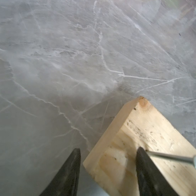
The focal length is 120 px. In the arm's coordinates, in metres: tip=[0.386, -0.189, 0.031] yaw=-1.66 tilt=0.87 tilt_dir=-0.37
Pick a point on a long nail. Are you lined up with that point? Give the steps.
Long nail: pixel (171, 157)
Going straight down, the gripper lands at: (107, 155)
Offset right in the image ≈ 0.034 m
Offset up in the image ≈ 0.001 m
Image right, in the arm's axes = (cos(yaw), sin(yaw)) = (cos(-1.66), sin(-1.66)) = (-0.089, -0.996)
Image up, in the arm's axes = (-sin(yaw), cos(yaw)) = (0.996, -0.089)
Move = offset right × image right + offset up × image up = 0.034 × (-0.089, -0.996) + 0.001 × (0.996, -0.089) = (-0.002, -0.034) m
Goal = tip + move = (0.386, -0.189) + (-0.002, -0.034) = (0.384, -0.223) m
Length of the move = √((-0.002)² + (-0.034)²) = 0.034 m
Lined up (within 0.02 m)? 0.034 ≥ 0.02, so no
